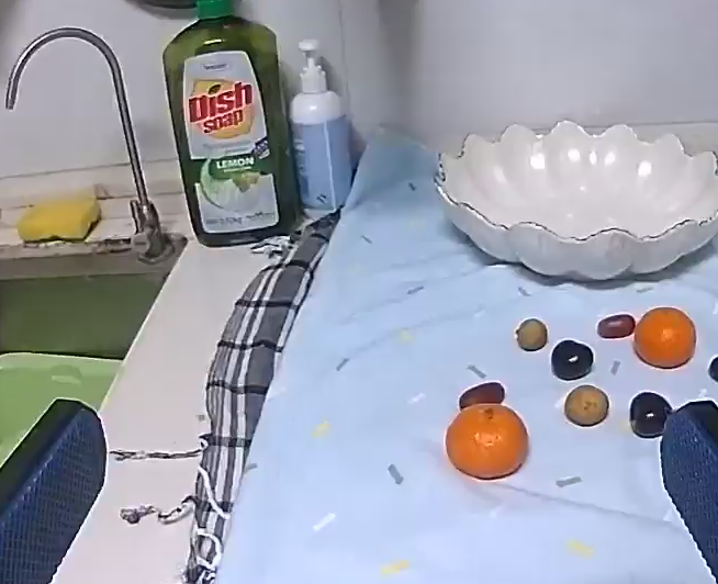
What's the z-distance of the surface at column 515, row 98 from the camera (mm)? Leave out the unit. 711
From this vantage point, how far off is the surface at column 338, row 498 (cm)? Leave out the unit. 36.9
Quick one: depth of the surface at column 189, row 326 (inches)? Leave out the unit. 21.7
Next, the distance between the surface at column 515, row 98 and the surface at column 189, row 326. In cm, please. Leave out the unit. 42.9
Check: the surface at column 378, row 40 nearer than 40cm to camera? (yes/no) No
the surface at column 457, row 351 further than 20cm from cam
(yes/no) Yes
